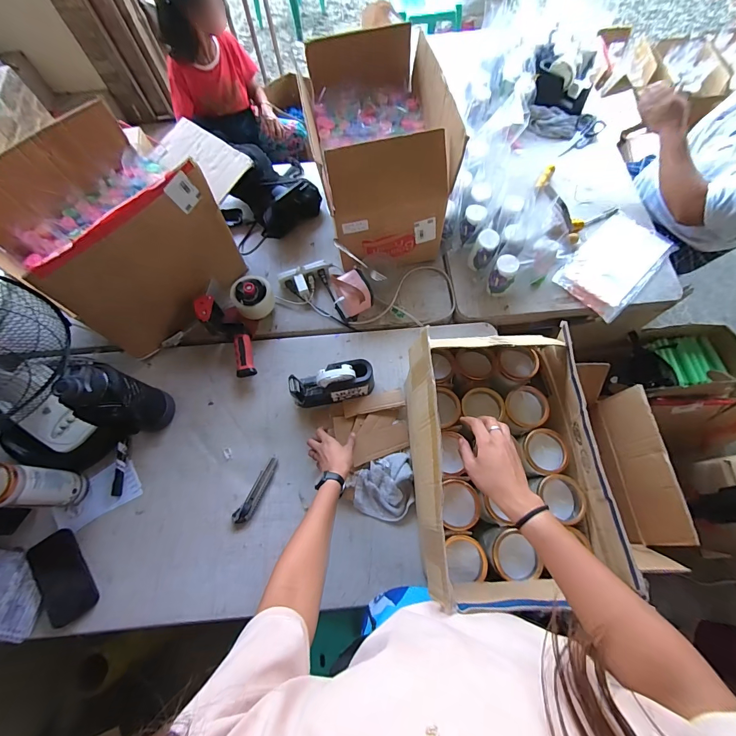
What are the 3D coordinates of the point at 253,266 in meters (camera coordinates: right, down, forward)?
(-0.324, -0.288, 0.994)

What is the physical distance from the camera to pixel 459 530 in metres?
0.590

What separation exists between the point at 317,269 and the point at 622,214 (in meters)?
0.914

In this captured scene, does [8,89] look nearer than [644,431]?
No

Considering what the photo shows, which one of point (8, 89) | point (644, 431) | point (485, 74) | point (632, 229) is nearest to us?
point (644, 431)

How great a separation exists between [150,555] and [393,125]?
1.133 meters

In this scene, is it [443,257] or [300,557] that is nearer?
[300,557]

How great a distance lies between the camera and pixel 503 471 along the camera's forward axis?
487 millimetres

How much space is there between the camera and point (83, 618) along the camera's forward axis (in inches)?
27.59

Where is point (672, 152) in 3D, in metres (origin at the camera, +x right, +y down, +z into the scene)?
(0.838, -0.593, 0.962)

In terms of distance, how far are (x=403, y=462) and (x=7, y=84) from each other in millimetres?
1944

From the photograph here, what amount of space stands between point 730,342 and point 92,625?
2.279 m

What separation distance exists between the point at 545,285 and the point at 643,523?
632 millimetres

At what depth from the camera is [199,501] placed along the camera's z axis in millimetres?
766

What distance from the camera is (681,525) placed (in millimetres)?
759

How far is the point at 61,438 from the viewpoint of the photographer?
78.4 centimetres

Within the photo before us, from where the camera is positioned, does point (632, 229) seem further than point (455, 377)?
Yes

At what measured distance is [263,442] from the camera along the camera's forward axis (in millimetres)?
803

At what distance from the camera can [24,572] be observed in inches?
28.70

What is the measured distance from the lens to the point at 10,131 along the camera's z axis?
46.80 inches

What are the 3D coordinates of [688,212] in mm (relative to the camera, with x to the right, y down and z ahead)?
(896, -436, 977)

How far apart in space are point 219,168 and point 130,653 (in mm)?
1327

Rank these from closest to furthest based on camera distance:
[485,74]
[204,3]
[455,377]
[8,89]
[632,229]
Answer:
1. [455,377]
2. [632,229]
3. [485,74]
4. [8,89]
5. [204,3]
